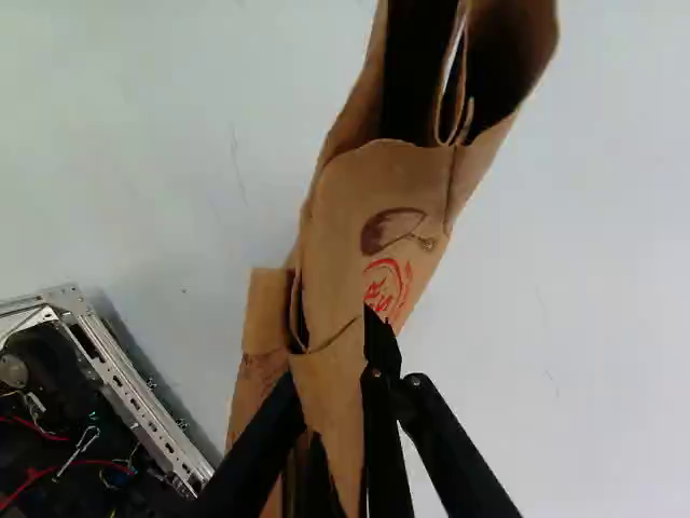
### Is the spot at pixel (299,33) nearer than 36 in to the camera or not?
Yes.

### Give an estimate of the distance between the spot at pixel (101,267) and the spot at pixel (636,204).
It comes to 101.2 cm.

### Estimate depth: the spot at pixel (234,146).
Its depth is about 45.1 cm.

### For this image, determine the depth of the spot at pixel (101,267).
It's 48.0 cm away.

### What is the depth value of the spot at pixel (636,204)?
Roughly 46.4 cm.

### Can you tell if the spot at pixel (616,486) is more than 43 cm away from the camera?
Yes.

